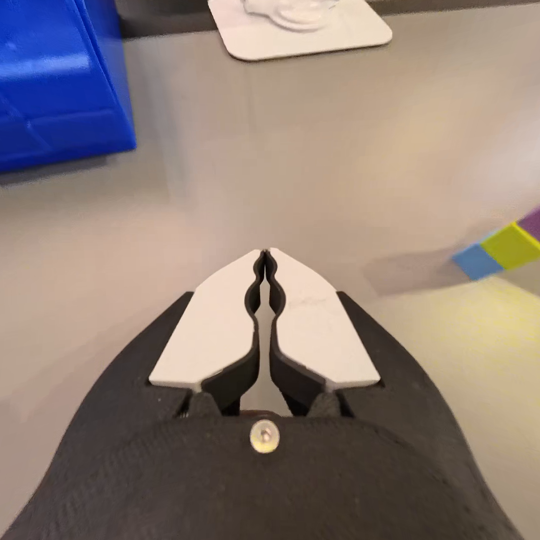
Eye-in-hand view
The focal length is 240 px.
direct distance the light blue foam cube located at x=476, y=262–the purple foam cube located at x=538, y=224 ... 0.05 m
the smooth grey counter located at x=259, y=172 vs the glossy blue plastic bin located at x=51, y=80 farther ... The smooth grey counter
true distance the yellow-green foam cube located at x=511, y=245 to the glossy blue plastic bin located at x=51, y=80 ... 0.31 m
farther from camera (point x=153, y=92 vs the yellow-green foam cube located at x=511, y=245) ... Point x=153, y=92
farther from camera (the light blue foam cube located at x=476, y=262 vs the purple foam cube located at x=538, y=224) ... The light blue foam cube
